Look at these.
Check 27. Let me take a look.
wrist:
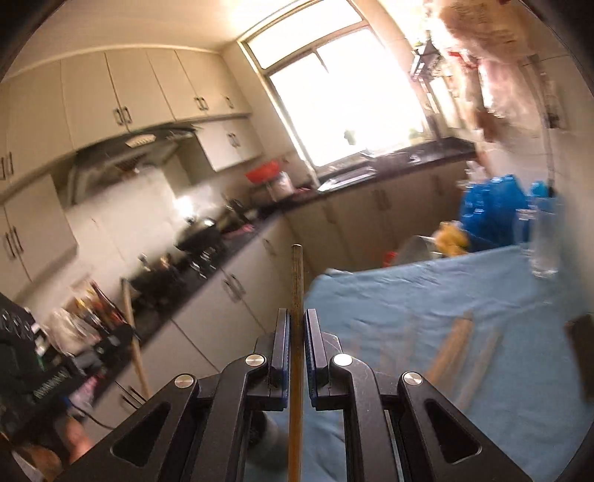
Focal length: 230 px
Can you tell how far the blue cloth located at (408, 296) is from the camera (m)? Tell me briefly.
It's 0.45 meters away.
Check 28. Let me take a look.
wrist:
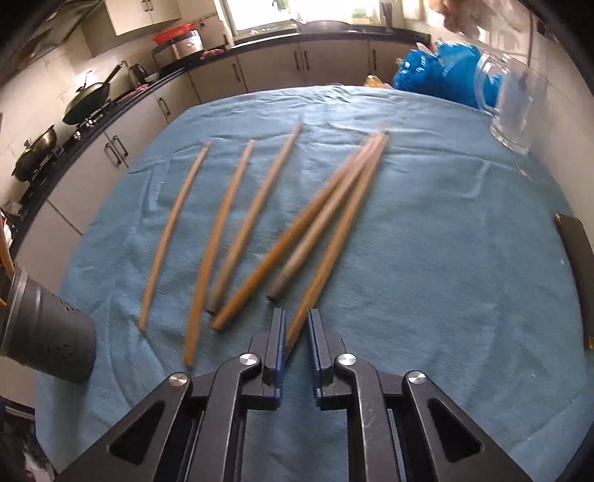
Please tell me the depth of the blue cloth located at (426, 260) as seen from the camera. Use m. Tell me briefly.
It's 0.14 meters away.
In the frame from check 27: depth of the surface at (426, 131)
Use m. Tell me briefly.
Estimated at 1.40 meters.
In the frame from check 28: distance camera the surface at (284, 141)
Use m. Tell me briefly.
The camera is 0.24 meters from the surface at (284, 141).
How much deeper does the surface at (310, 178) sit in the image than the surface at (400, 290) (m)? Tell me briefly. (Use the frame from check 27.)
Around 1.33 meters, I think.
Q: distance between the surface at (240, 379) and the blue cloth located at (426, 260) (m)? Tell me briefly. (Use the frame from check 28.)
The distance is about 0.13 meters.
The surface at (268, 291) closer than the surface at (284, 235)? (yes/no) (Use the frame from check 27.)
yes
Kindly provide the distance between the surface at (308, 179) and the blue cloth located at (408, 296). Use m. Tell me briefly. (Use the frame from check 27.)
That's roughly 1.76 meters.
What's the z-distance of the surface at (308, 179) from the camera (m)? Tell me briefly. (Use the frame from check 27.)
2.02 meters from the camera.
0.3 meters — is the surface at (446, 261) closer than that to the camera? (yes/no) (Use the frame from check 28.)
yes
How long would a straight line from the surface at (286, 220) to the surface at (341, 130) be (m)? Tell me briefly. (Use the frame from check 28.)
Somewhere around 0.15 meters.
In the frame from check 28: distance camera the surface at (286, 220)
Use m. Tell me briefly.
Depth: 0.17 meters.
